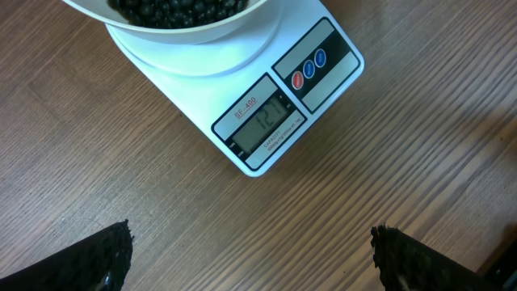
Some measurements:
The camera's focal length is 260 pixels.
- So how far away from us is the display seen at (x=255, y=130) in this picture?
- 22.6 cm
- So how far away from us is the scale seen at (x=254, y=83) in this picture?
- 22.1 cm
- So how far away from us is the bowl seen at (x=203, y=31) in this picture?
- 14.0 cm
- How much is the width of the display seen at (x=255, y=130)?
- 2.2 cm
- Quick question, how long is the display seen at (x=255, y=130)?
- 5.1 cm
